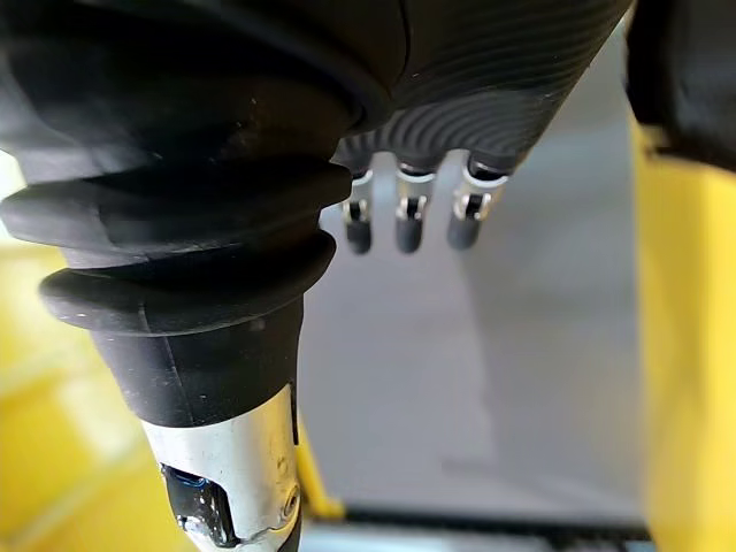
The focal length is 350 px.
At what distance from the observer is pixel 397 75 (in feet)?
0.209

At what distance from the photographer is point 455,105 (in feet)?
0.278

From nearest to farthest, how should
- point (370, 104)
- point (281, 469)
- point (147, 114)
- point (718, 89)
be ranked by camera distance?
point (147, 114)
point (370, 104)
point (281, 469)
point (718, 89)

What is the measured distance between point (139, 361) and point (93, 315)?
0.050 feet

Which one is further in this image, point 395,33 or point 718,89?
point 718,89

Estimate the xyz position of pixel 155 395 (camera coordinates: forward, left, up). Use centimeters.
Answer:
(7.5, 4.4, -2.3)

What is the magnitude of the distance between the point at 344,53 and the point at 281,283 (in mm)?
39

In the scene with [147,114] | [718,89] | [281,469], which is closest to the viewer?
[147,114]

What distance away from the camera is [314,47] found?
4.7 centimetres

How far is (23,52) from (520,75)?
0.082m

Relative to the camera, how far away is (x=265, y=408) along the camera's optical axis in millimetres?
86

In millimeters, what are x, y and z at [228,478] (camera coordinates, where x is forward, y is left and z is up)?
(89, 33, -48)

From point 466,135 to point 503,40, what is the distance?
0.032 metres

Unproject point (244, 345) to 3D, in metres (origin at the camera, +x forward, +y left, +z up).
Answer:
(0.073, 0.024, -0.012)

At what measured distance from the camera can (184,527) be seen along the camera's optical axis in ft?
0.306

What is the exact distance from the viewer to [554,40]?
0.214 ft

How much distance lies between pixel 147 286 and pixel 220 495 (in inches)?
2.42

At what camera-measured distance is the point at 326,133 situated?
0.063m

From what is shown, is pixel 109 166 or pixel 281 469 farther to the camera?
pixel 281 469

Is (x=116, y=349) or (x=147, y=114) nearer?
(x=147, y=114)

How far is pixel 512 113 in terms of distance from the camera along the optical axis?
86mm

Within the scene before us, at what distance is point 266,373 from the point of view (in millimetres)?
80
